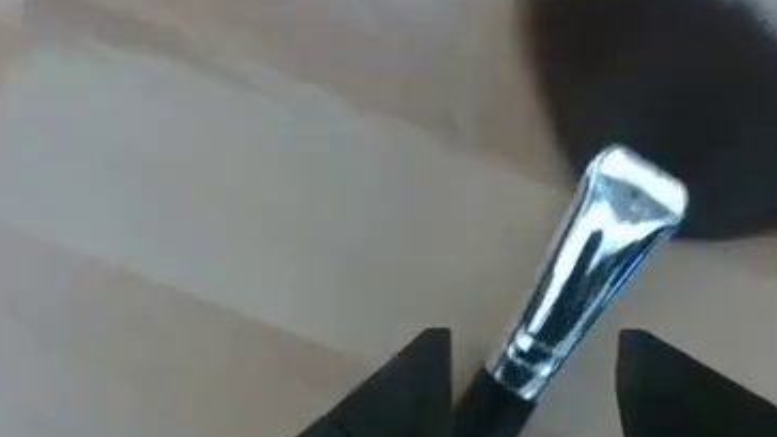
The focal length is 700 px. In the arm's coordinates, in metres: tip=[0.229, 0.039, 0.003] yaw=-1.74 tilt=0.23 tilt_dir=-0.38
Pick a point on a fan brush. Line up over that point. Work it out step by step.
Fan brush: at (641, 196)
Going straight down, the gripper lands at: (523, 323)
Error right in the picture: about 0.020 m
Error up in the picture: about 0.023 m
Picture right, in the arm's axes = (cos(yaw), sin(yaw)) = (cos(-1.74), sin(-1.74)) = (-0.168, -0.986)
Picture up, in the arm's axes = (-sin(yaw), cos(yaw)) = (0.986, -0.168)
Move = error right * picture right + error up * picture up = 0.020 * (-0.168, -0.986) + 0.023 * (0.986, -0.168) = (0.019, -0.024) m
New position = tip + move = (0.229, 0.039) + (0.019, -0.024) = (0.248, 0.015) m
Distance to move = sqrt(0.019^2 + (-0.024)^2) = 0.031 m
Already lined up (within 0.02 m)? 0.031 >= 0.02, so no
